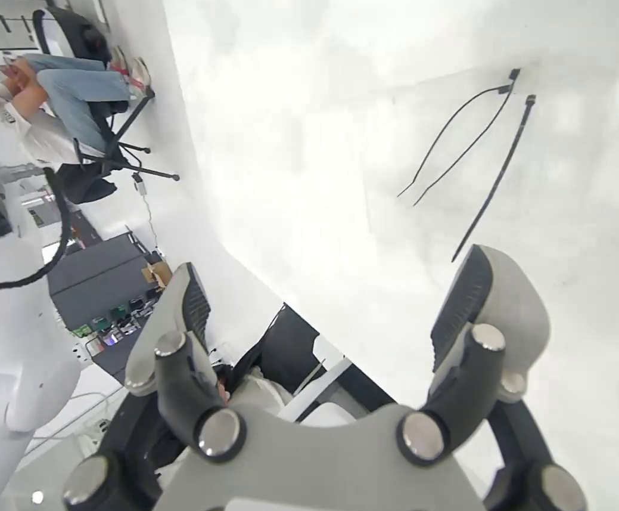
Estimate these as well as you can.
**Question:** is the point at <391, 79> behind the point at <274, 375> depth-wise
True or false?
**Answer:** false

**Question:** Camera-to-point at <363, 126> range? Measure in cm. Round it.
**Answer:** 20 cm

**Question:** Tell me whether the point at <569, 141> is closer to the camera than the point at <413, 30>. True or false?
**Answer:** true

